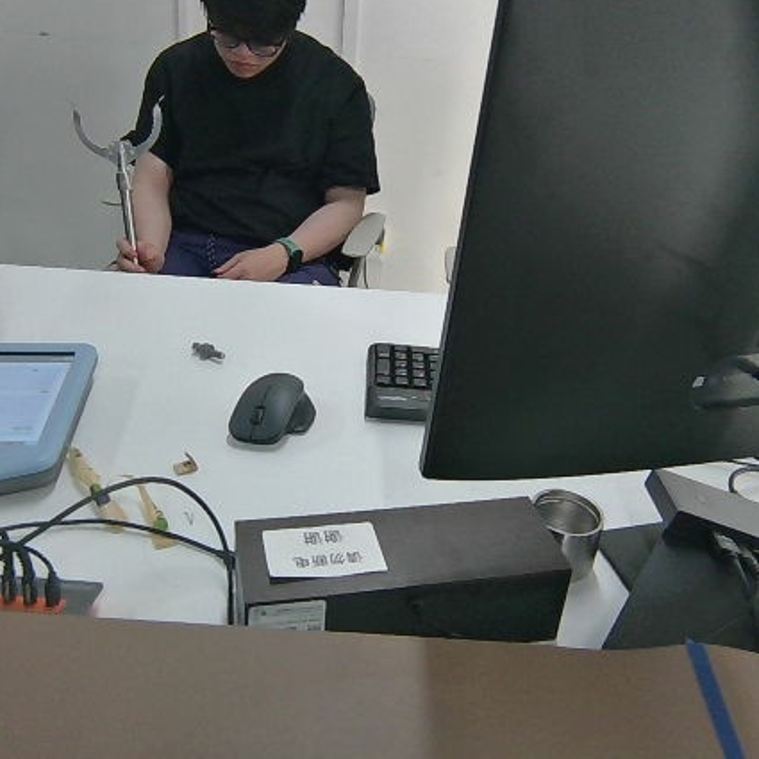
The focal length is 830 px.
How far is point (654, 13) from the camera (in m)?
0.404
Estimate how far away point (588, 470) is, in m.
0.556
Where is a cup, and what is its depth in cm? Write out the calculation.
Location: (572, 517)
Edge pixels: (558, 489), (593, 559)
Size in the image = √((593 − 558)² + (559 − 489)²) = 78 px
Actual size ≈ 6.2 cm
Distance from the camera = focal length × actual size / size in the image = 830 × 6.2 / 78 = 66.0 cm
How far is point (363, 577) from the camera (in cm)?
54.8
